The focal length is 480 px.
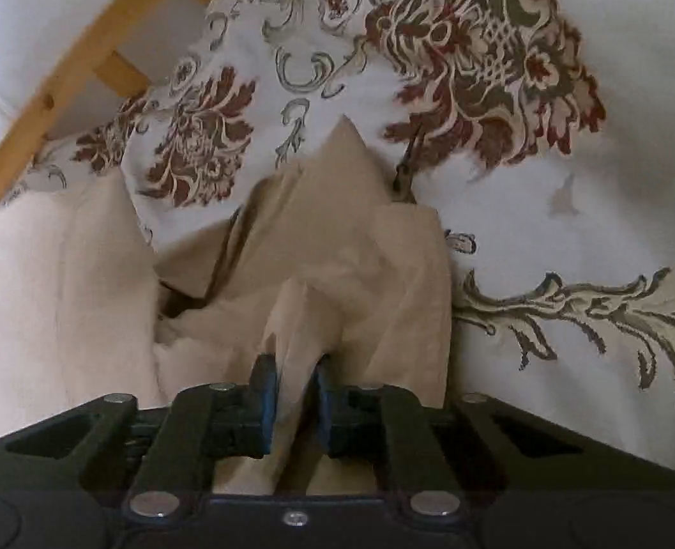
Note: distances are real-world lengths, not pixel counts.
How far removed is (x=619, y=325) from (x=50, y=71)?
81.8cm

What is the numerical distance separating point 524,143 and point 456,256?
0.06m

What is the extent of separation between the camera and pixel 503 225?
17.5 centimetres

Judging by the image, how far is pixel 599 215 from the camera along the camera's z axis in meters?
0.14

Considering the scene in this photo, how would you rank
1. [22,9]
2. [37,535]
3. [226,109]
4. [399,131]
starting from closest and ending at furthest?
1. [37,535]
2. [399,131]
3. [226,109]
4. [22,9]

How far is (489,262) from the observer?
169 millimetres

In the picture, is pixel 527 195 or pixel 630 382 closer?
pixel 630 382

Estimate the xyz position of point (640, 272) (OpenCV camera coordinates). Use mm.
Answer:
(92, 1, 123)

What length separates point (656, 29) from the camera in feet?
0.35

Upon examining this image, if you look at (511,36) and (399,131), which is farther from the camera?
(399,131)

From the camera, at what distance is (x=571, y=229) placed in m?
0.15

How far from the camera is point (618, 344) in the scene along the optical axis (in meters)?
0.12

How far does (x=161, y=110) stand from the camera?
0.55m

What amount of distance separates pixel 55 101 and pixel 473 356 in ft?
2.38

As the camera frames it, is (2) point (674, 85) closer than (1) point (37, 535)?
No

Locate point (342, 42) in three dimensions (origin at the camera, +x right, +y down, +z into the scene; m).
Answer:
(0.007, -0.181, 0.342)

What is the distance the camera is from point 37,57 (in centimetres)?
60.2

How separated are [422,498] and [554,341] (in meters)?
0.09

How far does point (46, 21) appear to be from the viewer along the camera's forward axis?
1.874 feet

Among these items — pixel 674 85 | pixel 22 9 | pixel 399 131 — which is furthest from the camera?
pixel 22 9

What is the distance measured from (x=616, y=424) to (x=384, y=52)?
0.26m

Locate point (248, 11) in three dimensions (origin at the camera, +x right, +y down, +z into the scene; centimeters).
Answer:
(-8.7, -27.1, 43.1)
